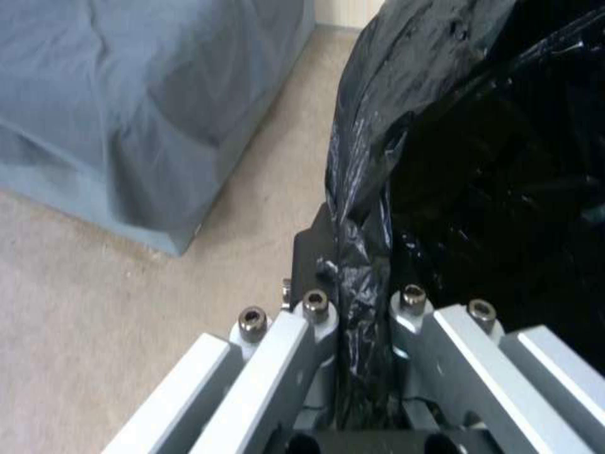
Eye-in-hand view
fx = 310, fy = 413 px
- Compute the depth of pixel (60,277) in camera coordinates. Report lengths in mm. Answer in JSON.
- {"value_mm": 642}
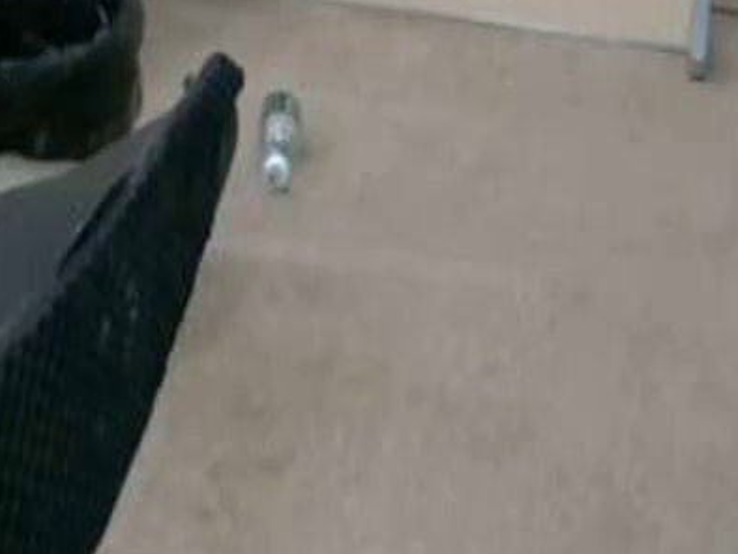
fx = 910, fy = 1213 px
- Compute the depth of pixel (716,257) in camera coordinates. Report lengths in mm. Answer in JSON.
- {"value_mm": 1104}
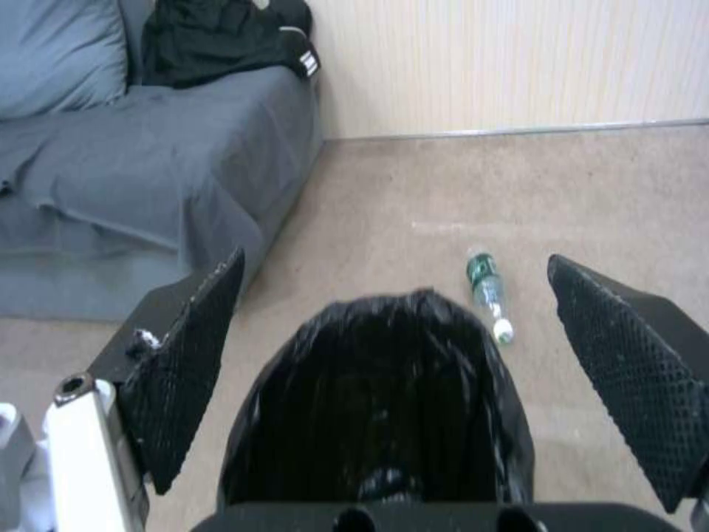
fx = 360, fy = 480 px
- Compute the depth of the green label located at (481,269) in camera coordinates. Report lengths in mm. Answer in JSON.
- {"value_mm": 680}
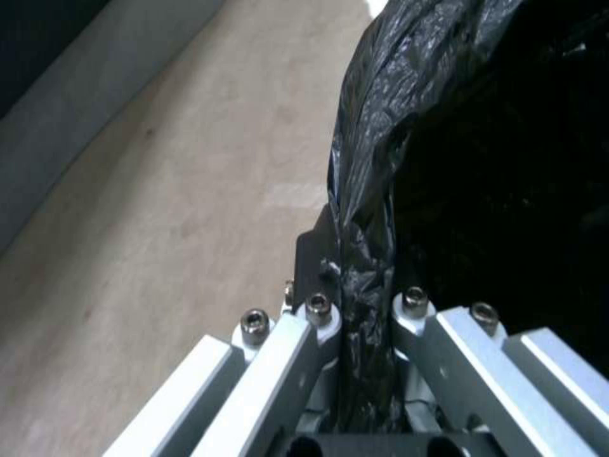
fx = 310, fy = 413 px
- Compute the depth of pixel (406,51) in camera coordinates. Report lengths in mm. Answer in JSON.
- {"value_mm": 120}
